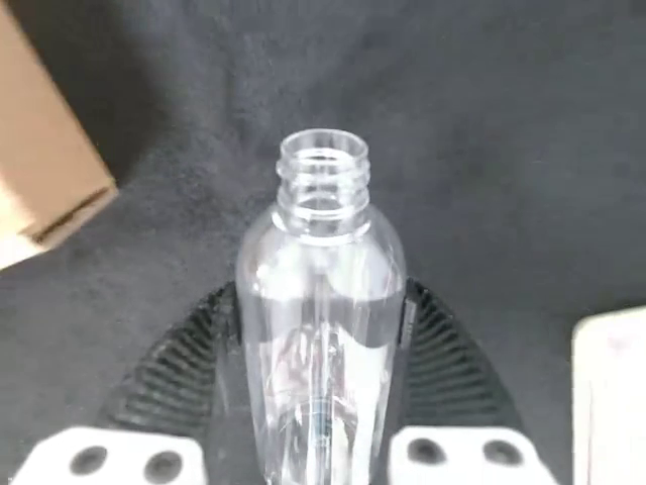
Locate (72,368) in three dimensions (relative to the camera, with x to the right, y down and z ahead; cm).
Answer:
(-10.9, 5.8, 20.5)

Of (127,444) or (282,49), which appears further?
(282,49)

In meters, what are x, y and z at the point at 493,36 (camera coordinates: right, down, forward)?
(0.051, -0.058, 0.133)

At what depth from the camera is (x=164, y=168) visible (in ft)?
0.519

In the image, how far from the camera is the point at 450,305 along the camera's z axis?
17.9 centimetres

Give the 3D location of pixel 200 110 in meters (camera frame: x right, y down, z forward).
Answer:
(-0.038, -0.041, 0.148)

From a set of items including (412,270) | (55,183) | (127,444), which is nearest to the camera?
(127,444)

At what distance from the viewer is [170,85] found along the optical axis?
0.475 ft

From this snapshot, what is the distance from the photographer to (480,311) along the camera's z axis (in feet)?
0.588

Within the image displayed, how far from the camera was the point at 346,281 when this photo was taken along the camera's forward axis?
0.112m

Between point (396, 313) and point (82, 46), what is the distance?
0.123 m

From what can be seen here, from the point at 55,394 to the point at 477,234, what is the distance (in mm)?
199

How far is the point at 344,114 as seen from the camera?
0.146 m

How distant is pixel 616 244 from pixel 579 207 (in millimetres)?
21

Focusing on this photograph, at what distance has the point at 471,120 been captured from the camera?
145mm

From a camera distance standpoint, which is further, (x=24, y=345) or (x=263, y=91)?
(x=24, y=345)

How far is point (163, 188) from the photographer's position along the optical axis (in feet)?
0.532

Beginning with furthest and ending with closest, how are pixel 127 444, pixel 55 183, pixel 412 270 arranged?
pixel 412 270 → pixel 55 183 → pixel 127 444

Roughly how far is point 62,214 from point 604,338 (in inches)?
7.66

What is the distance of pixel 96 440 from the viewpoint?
0.077m

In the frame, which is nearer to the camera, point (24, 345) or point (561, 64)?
point (561, 64)

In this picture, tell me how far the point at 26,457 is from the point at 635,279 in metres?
0.289

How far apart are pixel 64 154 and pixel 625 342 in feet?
0.690
